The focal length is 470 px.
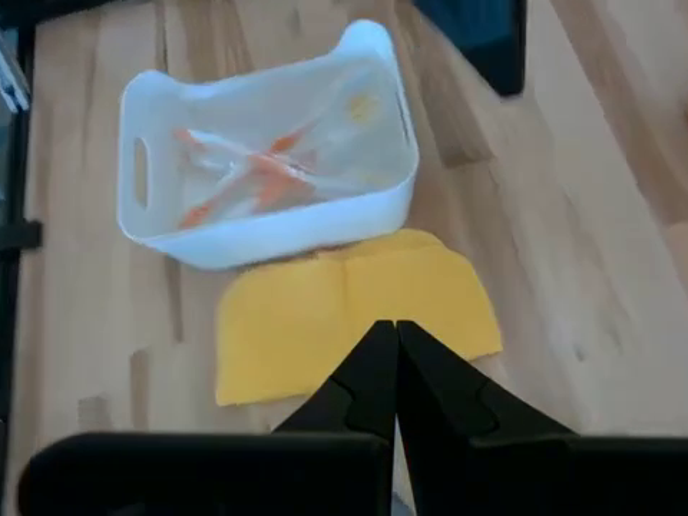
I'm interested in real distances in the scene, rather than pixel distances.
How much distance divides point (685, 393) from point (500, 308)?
0.399 feet

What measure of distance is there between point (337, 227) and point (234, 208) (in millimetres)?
94

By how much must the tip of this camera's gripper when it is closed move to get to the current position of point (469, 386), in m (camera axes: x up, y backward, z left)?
(-0.001, 0.038, -0.007)

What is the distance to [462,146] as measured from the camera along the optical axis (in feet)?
1.20

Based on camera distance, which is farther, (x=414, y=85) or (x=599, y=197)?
(x=414, y=85)

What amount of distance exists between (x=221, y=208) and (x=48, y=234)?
0.535 feet

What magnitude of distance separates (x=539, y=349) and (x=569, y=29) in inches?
10.78

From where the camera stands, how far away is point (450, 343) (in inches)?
12.30

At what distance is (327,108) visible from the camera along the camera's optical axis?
0.36m

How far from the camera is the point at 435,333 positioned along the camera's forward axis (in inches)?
12.44

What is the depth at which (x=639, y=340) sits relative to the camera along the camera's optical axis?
0.975ft

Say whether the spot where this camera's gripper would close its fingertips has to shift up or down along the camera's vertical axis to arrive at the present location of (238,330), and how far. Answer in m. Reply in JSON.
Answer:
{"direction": "down", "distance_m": 0.033}

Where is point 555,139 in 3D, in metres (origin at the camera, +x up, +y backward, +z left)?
(0.092, -0.355, -0.164)

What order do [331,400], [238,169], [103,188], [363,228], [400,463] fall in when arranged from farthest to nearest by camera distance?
1. [103,188]
2. [238,169]
3. [363,228]
4. [400,463]
5. [331,400]

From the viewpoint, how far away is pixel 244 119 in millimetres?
367

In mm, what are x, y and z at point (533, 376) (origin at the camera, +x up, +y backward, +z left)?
(-78, -301, -125)

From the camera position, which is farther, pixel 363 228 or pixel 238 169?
pixel 238 169

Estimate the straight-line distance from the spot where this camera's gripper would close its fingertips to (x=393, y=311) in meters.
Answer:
0.22

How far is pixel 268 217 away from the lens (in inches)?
11.19

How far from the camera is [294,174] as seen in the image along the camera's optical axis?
37.1 cm

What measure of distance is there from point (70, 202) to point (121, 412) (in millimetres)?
191

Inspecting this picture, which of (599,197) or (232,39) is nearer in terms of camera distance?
(599,197)

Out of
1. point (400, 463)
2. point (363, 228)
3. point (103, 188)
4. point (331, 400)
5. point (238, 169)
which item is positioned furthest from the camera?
point (103, 188)

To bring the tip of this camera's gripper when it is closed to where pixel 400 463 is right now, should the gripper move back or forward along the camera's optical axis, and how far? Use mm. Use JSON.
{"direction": "forward", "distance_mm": 186}

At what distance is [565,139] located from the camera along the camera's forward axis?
0.35 m

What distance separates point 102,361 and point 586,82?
0.44 meters

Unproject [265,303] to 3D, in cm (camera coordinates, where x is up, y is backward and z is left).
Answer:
(-3.3, -34.1, 5.7)
